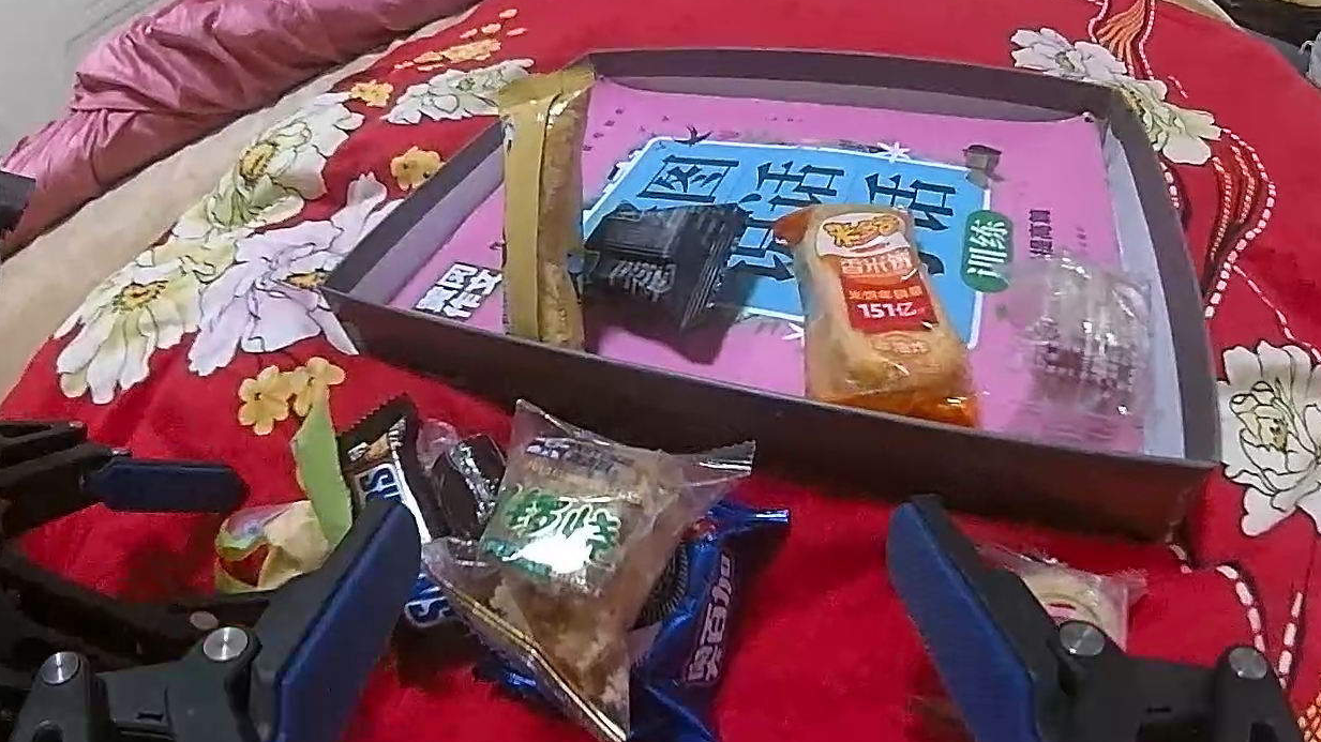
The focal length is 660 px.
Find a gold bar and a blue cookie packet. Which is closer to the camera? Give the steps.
Gold bar: at (543, 218), depth: about 20.5 cm
Blue cookie packet: at (699, 615), depth: about 14.2 cm
Compare the depths: 14.2 < 20.5
Answer: blue cookie packet
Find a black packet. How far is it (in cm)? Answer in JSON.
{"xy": [666, 251], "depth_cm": 21.6}
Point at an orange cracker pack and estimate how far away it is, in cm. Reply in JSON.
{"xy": [881, 315], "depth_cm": 18.0}
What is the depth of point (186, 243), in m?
0.364
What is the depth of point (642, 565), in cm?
13.1
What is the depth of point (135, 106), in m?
0.572
